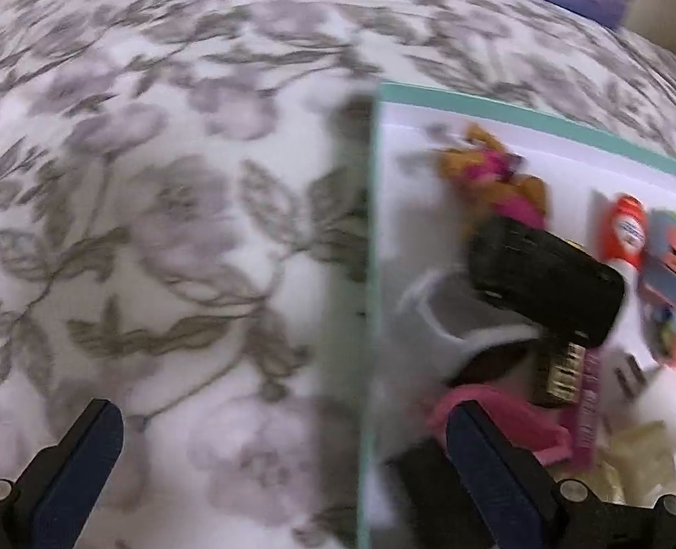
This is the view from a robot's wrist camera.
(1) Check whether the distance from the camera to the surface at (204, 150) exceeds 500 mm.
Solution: no
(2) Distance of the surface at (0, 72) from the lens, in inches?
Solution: 9.6 in
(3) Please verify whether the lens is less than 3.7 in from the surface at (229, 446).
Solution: no
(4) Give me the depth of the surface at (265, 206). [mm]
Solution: 204 mm
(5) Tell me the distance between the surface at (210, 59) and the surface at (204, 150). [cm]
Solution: 8.7 cm
